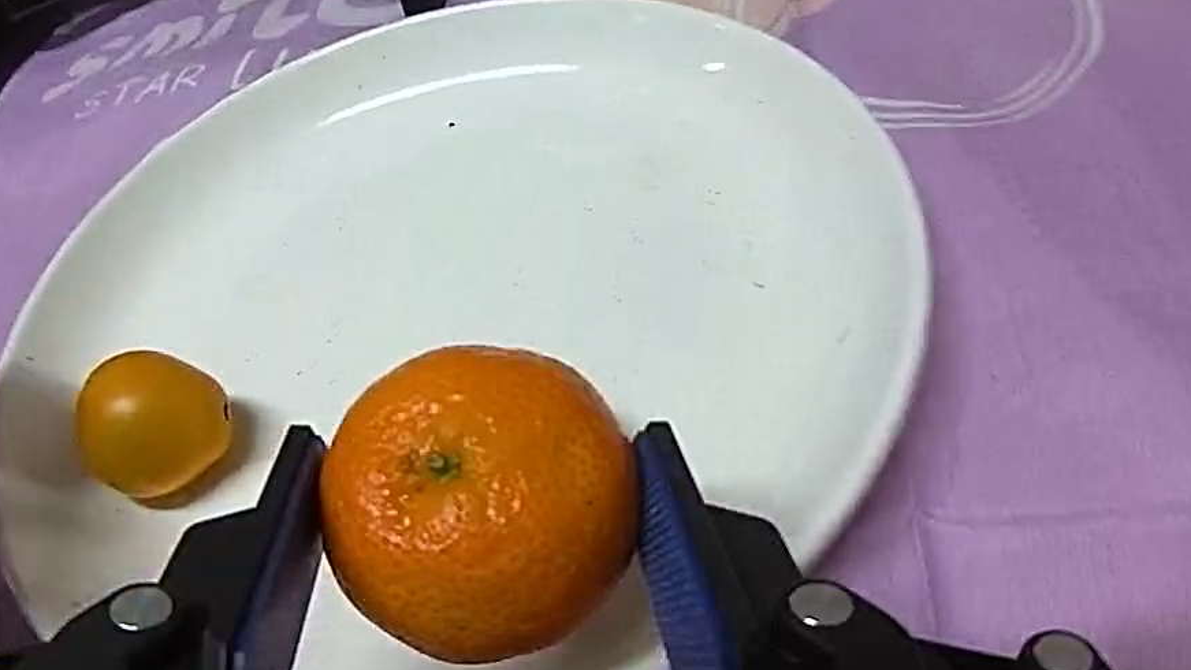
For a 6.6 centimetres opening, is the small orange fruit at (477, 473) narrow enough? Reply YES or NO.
YES
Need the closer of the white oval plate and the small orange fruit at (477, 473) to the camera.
the small orange fruit
